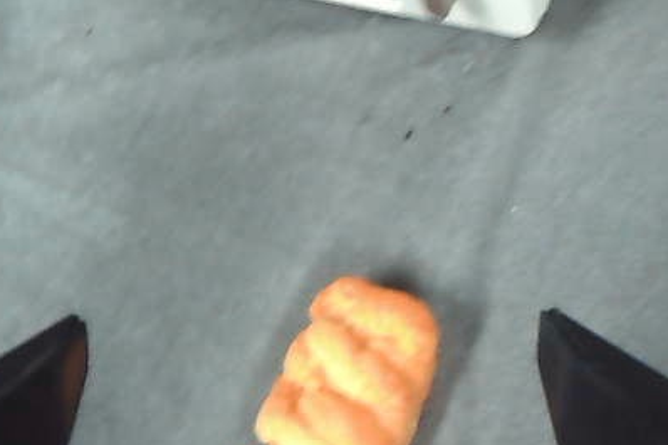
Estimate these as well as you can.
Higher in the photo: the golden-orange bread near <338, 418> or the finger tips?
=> the finger tips
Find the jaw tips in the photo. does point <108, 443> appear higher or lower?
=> lower
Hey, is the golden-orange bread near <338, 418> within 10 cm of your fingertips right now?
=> no
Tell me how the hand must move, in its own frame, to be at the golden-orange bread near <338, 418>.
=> right: 0.9 cm / down: 12.1 cm / forward: 12.3 cm
